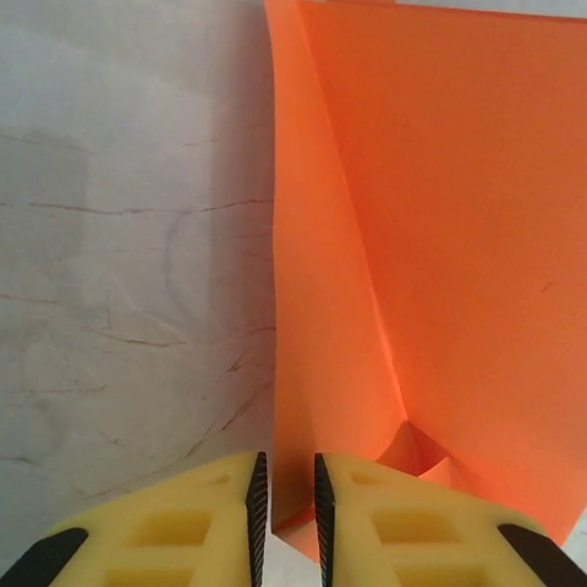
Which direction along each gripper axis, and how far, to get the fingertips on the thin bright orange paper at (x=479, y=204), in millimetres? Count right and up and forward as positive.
+37, +47, +24

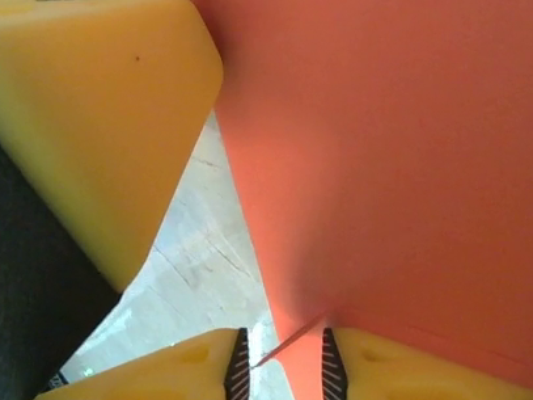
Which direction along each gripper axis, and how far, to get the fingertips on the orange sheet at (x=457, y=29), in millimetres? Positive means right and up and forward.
+18, +60, -11

